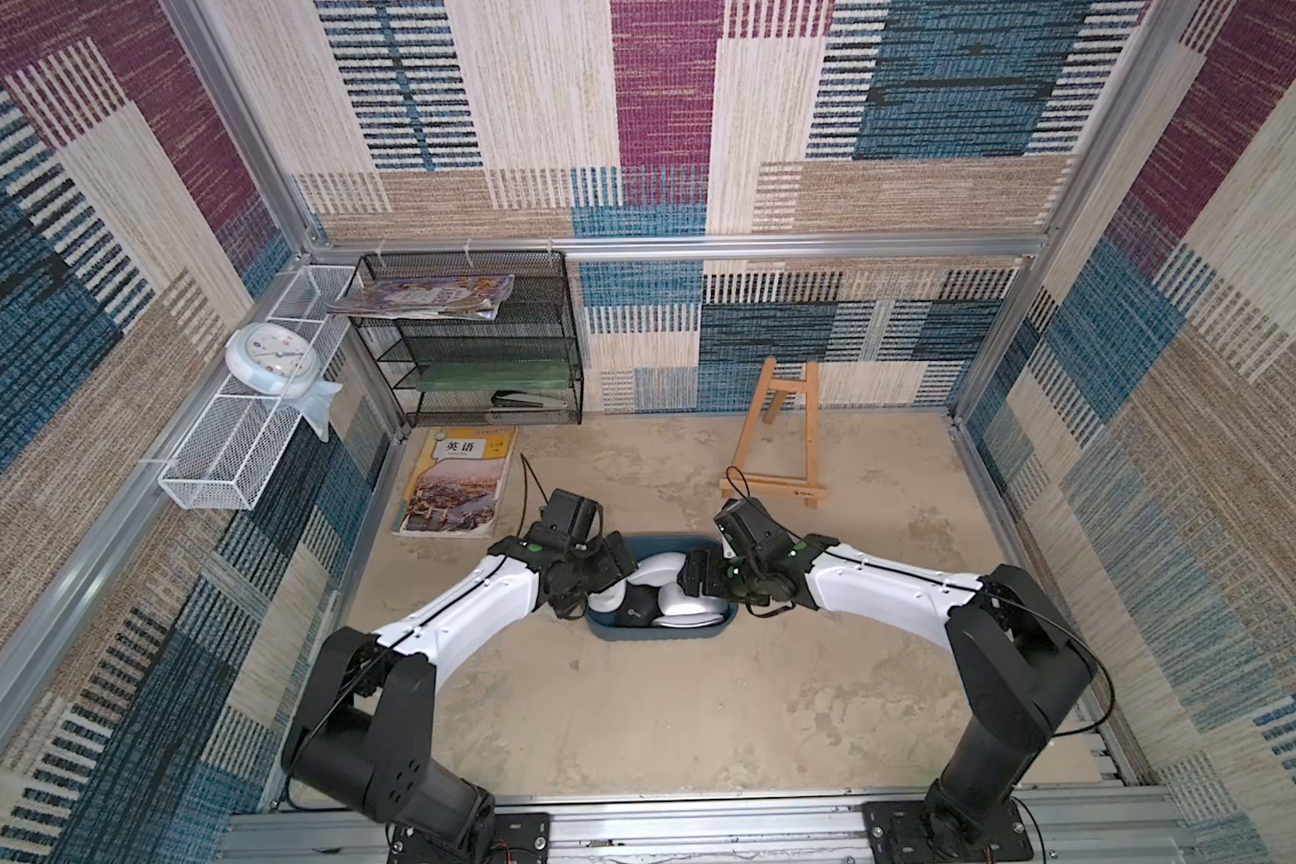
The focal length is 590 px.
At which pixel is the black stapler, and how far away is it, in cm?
(504, 397), 111.7 cm
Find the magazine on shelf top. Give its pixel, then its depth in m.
(411, 297), 0.884 m
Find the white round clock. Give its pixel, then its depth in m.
(279, 360), 0.764 m
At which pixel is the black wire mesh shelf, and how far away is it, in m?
(503, 368), 1.132 m
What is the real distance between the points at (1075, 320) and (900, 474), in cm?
36.8
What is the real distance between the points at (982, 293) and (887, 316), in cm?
16.3
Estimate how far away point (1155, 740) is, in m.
0.802
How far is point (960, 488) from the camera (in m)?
1.114
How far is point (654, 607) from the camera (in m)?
0.924
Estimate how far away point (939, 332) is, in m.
1.123
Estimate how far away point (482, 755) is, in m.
0.823
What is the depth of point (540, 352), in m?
1.134
